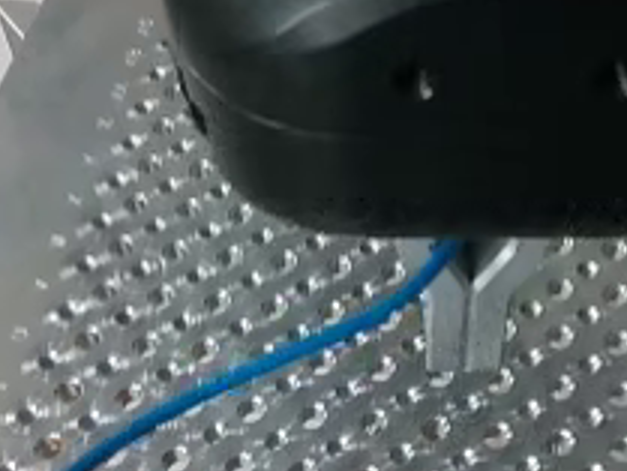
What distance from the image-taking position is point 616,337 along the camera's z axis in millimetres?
307

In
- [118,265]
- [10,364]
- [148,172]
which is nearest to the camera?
[10,364]

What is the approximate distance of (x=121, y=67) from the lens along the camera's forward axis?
402mm

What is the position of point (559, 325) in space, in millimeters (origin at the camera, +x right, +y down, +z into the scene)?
(85, 31, 309)

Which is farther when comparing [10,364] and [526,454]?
[10,364]

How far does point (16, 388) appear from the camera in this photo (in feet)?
1.007

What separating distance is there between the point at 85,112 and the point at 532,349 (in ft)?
0.674

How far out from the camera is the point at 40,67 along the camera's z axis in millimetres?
403

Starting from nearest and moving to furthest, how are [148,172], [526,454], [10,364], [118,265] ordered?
1. [526,454]
2. [10,364]
3. [118,265]
4. [148,172]

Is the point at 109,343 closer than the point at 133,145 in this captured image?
Yes

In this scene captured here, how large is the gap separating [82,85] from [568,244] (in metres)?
0.211

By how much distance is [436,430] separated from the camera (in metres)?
0.289

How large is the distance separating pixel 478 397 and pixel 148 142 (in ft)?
0.555

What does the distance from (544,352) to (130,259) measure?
0.497 ft

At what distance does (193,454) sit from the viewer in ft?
0.944

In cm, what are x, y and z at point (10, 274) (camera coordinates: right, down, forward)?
(-10.7, 1.4, 33.6)

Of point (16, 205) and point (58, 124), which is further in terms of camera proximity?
point (58, 124)

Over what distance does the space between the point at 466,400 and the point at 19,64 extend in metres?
0.241

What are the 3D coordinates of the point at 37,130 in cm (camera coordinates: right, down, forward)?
(-11.0, -4.2, 38.0)

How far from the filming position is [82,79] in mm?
398

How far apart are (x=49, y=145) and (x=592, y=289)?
8.58 inches

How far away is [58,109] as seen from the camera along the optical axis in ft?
1.270

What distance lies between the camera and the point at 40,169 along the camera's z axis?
1.204ft
